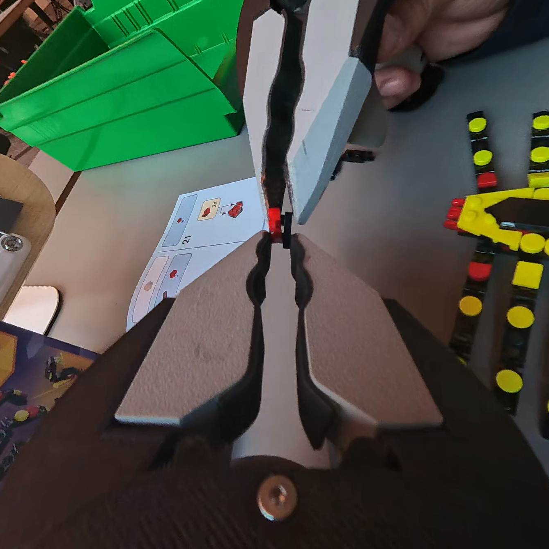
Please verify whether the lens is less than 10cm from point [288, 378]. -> no
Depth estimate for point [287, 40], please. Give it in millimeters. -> ~145mm
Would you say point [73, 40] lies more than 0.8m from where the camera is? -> no
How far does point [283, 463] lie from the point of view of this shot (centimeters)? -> ~15.2cm
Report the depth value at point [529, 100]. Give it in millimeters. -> ~181mm
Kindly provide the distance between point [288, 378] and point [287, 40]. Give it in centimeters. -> ~16.0cm
